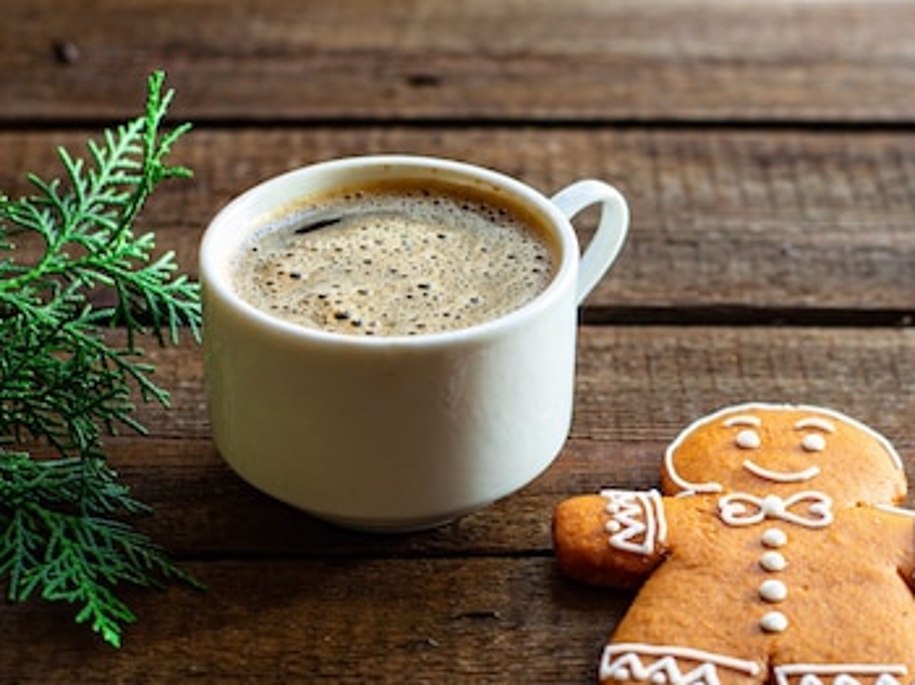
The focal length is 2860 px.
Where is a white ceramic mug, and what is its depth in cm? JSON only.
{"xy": [398, 388], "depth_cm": 62.2}
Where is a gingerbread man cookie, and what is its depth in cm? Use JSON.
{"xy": [777, 597], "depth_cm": 63.7}
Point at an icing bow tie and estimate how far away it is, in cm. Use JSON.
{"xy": [777, 508], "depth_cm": 66.2}
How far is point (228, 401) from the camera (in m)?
0.639
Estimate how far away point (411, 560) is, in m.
0.668
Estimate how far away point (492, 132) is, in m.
0.856
